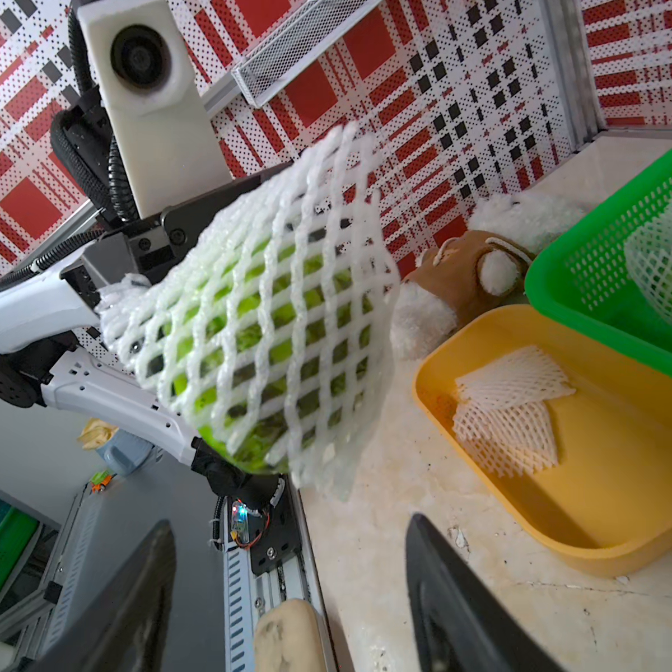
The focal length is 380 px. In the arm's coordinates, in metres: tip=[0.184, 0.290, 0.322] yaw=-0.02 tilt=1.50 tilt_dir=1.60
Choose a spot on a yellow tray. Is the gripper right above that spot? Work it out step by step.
Yellow tray: at (654, 446)
Going straight down, the gripper lands: below the image
Error right in the image ≈ 0.184 m
Error up in the image ≈ 0.175 m
Image right, in the arm's axes = (cos(yaw), sin(yaw)) = (cos(-0.02), sin(-0.02)) = (1.000, -0.020)
Image up, in the arm's axes = (-sin(yaw), cos(yaw)) = (0.020, 1.000)
Move = error right × image right + error up × image up = 0.184 × (1.000, -0.020) + 0.175 × (0.020, 1.000) = (0.188, 0.171) m
Goal = tip + move = (0.184, 0.290) + (0.188, 0.171) = (0.372, 0.461) m
Length of the move = √(0.188² + 0.171²) = 0.254 m
Lined up (within 0.02 m)? 0.254 ≥ 0.02, so no
